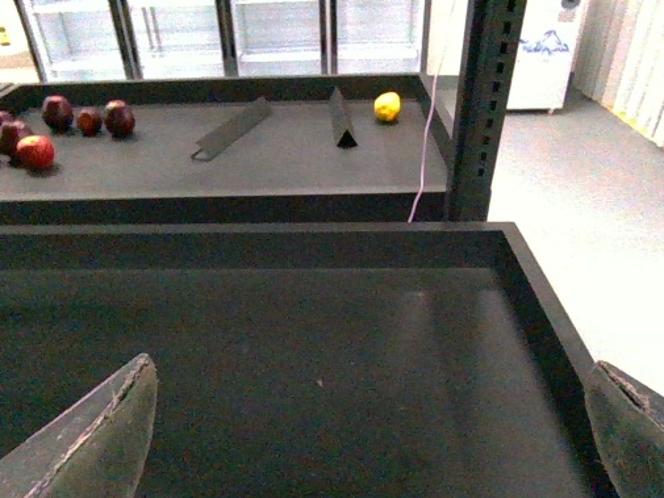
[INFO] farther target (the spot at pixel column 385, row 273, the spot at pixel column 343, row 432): spot at pixel column 385, row 273
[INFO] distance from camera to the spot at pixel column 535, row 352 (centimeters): 65
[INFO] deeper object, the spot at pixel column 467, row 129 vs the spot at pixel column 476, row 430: spot at pixel column 467, row 129
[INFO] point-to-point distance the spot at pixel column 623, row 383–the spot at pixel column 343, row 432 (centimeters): 51
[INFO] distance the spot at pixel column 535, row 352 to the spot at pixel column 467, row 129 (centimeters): 32
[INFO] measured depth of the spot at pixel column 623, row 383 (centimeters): 9
